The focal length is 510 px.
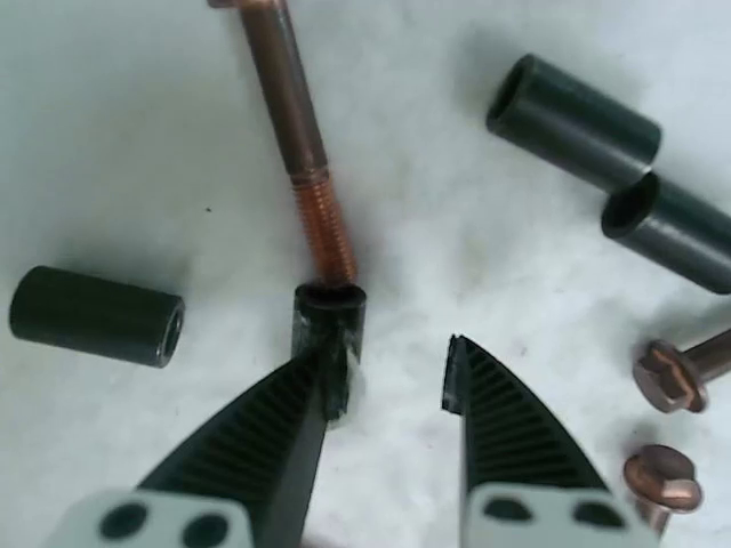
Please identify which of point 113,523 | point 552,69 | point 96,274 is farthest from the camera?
point 96,274

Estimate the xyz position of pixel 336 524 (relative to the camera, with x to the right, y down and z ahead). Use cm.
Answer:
(-1.2, 7.3, 15.2)

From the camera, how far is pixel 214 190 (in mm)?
120

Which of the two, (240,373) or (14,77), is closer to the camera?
(14,77)

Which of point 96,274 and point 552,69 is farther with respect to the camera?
point 96,274

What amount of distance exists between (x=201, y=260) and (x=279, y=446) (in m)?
0.053

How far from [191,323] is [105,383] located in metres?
0.028

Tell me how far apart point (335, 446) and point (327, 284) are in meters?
0.049

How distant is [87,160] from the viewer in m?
0.116

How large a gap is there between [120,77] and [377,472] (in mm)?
119

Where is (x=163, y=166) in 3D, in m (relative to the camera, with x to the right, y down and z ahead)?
(-0.048, -0.025, 0.118)

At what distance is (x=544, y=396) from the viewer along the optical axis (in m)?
0.142

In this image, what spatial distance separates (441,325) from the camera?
0.439ft

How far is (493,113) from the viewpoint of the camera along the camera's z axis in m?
0.114

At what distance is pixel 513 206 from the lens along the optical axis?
125 millimetres

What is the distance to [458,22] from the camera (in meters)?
0.112

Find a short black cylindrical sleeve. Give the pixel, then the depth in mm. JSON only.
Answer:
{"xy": [331, 321], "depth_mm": 118}

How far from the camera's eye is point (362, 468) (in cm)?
14.6
